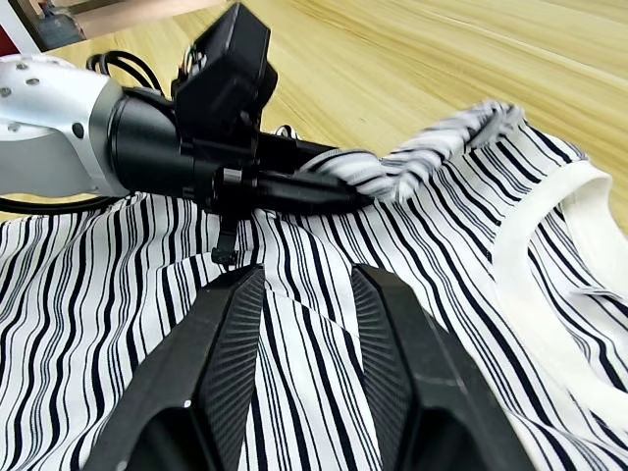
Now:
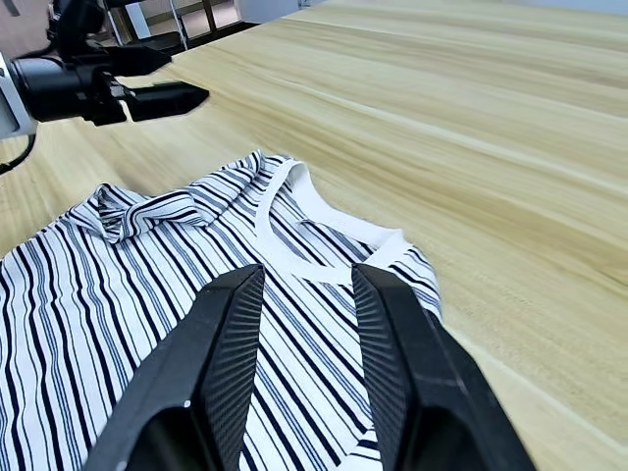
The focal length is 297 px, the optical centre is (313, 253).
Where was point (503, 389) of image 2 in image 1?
out of view
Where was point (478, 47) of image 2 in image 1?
out of view
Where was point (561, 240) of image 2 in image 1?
out of view
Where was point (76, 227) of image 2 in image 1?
hidden
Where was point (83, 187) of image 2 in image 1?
hidden
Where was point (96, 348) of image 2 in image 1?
hidden
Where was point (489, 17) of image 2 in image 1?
out of view
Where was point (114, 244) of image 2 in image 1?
hidden
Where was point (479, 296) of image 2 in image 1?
out of view
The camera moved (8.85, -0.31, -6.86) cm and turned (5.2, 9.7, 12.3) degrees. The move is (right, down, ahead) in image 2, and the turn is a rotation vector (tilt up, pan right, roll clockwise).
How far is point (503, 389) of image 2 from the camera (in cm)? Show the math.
Match in image 1: out of view, so can't triangulate
Depth ~ 16.6 cm
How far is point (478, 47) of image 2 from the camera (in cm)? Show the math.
Match in image 1: out of view, so can't triangulate
Depth ~ 49.1 cm
